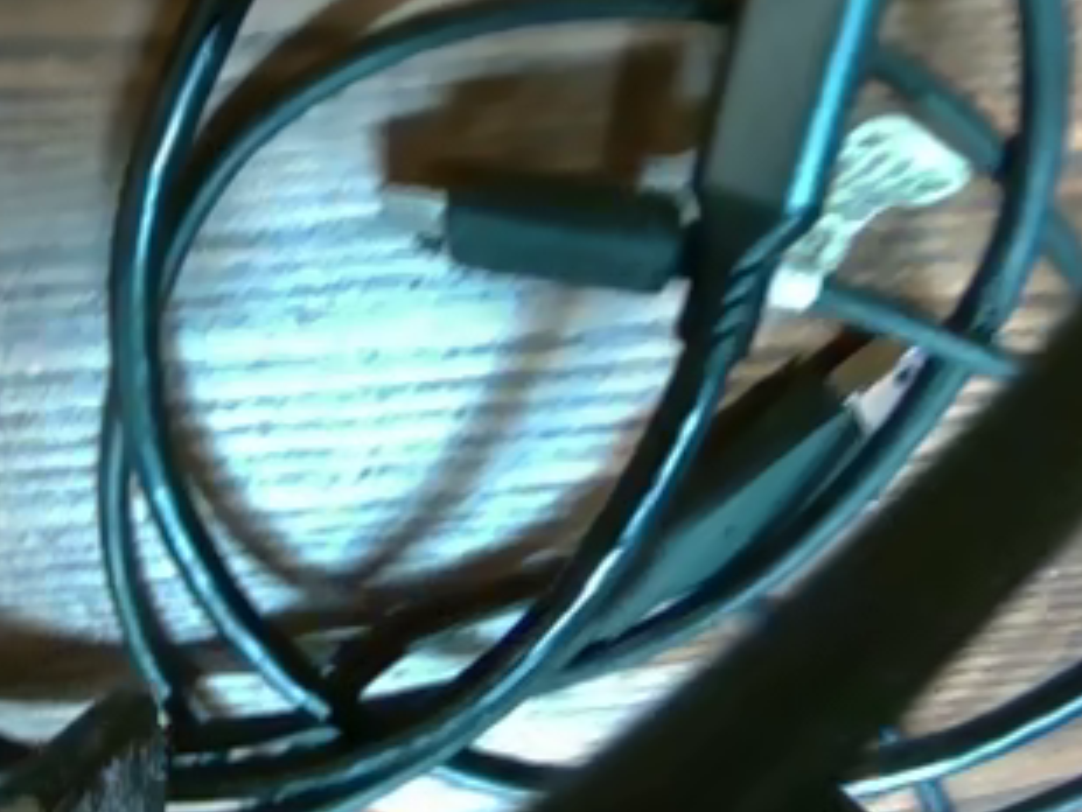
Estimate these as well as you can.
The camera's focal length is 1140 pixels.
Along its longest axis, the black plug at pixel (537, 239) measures 3 centimeters.
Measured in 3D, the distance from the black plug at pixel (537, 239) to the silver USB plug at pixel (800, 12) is 3 centimeters.
